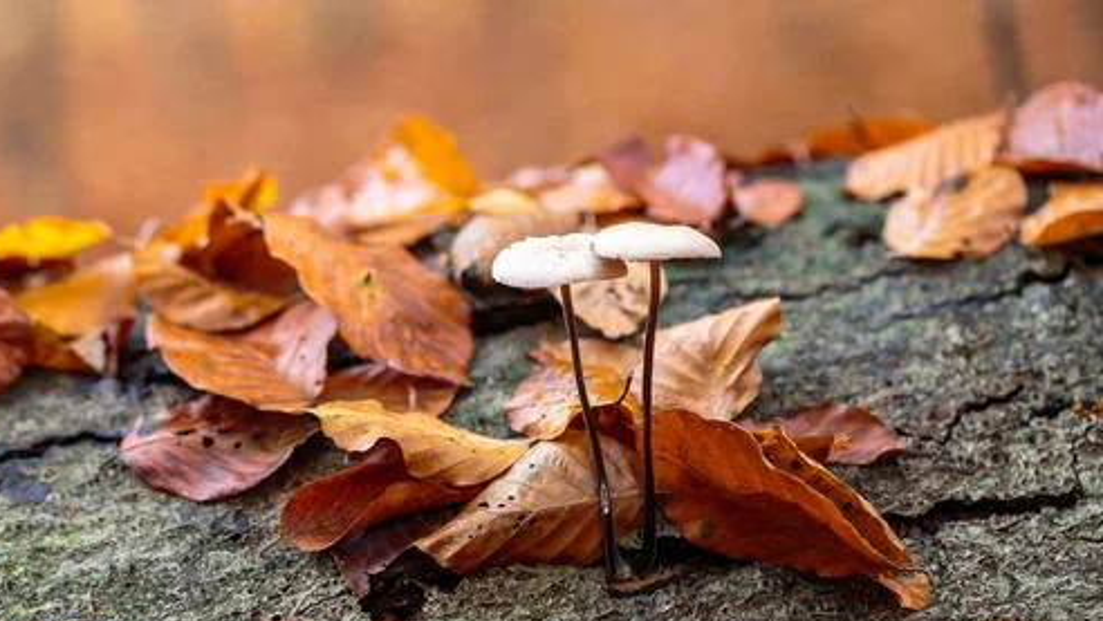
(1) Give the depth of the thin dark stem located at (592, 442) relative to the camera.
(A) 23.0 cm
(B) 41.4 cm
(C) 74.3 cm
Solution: B
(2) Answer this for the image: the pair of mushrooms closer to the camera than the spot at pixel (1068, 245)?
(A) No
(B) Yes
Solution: B
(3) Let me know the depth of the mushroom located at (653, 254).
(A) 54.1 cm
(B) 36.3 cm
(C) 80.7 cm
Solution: B
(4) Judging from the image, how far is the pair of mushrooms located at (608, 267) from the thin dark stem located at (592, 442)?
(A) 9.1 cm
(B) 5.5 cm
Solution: B
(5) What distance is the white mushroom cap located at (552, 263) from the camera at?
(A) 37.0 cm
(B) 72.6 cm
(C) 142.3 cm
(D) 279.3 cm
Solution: A
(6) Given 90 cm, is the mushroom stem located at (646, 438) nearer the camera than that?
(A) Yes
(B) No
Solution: A
